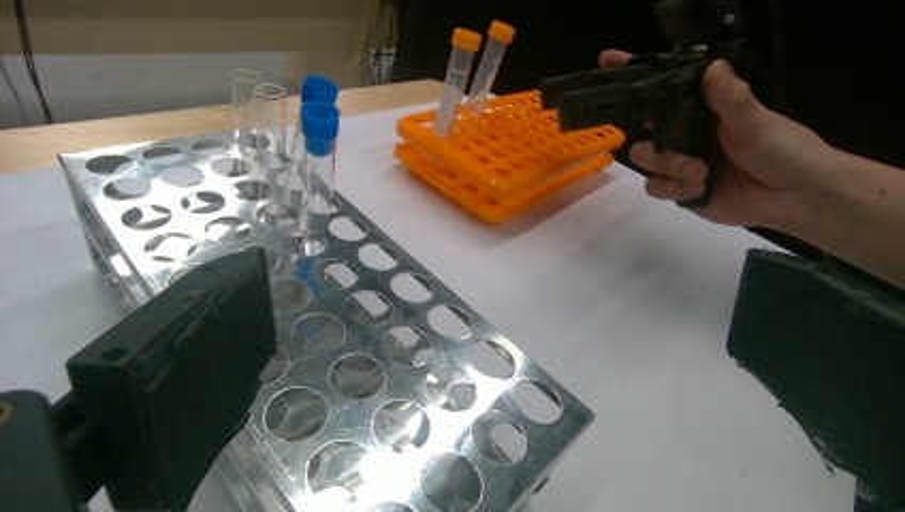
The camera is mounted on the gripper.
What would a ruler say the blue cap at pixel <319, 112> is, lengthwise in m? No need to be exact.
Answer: 0.02 m.
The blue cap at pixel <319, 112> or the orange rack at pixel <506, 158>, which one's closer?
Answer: The blue cap.
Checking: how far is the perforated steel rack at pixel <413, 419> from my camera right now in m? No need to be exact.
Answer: 0.15 m.
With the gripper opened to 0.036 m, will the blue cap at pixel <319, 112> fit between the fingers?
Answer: Yes.
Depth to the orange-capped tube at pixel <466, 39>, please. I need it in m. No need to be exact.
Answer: 0.35 m.
